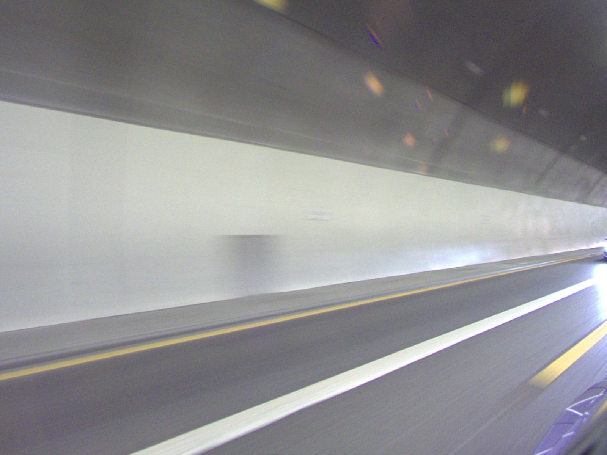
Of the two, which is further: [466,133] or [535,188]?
[535,188]

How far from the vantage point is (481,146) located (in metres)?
13.6

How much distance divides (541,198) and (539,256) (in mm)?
3484

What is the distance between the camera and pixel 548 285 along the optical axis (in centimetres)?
997

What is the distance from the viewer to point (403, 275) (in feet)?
36.5

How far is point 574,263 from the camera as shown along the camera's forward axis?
15.9 meters

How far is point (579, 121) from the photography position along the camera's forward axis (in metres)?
16.7

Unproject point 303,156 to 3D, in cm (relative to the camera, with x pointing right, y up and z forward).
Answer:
(-3, 155, 855)

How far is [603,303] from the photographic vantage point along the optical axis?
7779 millimetres

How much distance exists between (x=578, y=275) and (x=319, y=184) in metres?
8.76

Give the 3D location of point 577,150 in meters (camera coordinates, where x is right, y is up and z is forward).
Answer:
(13.43, 3.66, 19.61)

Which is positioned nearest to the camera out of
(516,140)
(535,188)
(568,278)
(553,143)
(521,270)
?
(568,278)

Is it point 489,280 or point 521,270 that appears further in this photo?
point 521,270

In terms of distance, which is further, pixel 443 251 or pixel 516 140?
pixel 516 140

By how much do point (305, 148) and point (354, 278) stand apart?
351cm

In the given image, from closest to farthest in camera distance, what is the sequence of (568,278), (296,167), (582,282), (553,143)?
(296,167)
(582,282)
(568,278)
(553,143)

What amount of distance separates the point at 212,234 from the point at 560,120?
15.4m

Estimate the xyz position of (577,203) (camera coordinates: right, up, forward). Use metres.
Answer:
(17.37, 1.49, 25.34)

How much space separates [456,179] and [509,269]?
3.37m

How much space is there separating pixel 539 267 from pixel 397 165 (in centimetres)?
732

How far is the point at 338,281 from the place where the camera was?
9463 mm

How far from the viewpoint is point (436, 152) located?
12085 mm

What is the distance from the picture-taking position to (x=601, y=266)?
48.9 ft
